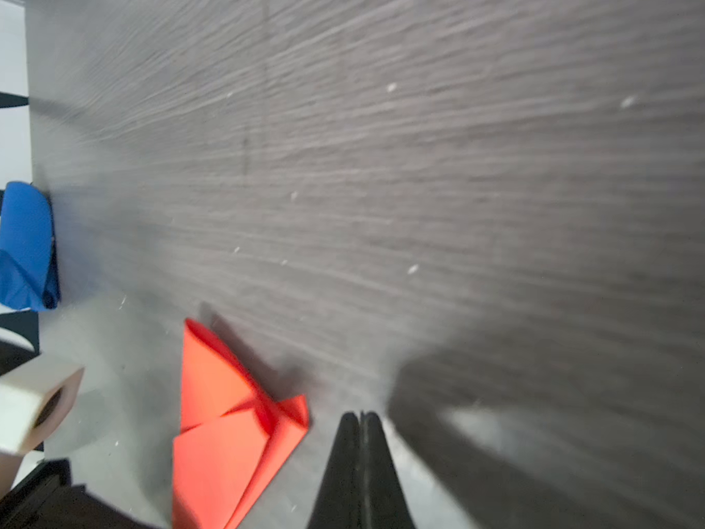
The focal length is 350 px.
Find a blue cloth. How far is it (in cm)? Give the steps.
Location: (21, 273)
Edges: (12, 182), (25, 308)
Size in the image = √((25 − 12)² + (308 − 182)²) = 127 px
Physical size ≈ 15.1 cm
Depth = focal length × physical size / size in the image = 350 × 15.1 / 127 = 41.6 cm
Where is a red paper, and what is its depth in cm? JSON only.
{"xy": [235, 443], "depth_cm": 13.9}
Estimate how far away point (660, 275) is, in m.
0.060
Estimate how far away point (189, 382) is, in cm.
16.6
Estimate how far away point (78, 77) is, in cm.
31.9
